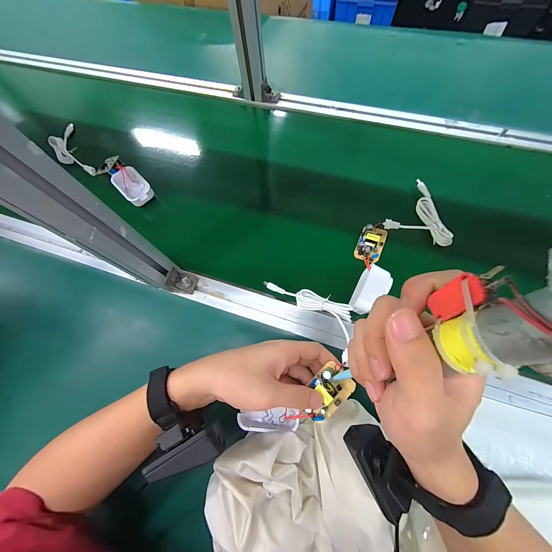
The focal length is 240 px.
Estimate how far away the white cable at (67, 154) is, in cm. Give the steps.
Edge pixels: (69, 123), (95, 175)
Actual size ≈ 12.0 cm
Size in the image = √((95 − 69)² + (175 − 123)²) = 58 px
Distance = focal length × actual size / size in the image = 240 × 12.0 / 58 = 49.7 cm
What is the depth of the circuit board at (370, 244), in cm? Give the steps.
Edge pixels: (378, 224), (364, 261)
Actual size ≈ 6.2 cm
Size in the image = √((378 − 364)² + (261 − 224)²) = 40 px
Distance = focal length × actual size / size in the image = 240 × 6.2 / 40 = 37.2 cm
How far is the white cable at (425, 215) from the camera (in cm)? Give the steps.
Edge pixels: (417, 179), (449, 245)
Actual size ≈ 11.8 cm
Size in the image = √((449 − 417)² + (245 − 179)²) = 73 px
Distance = focal length × actual size / size in the image = 240 × 11.8 / 73 = 38.8 cm
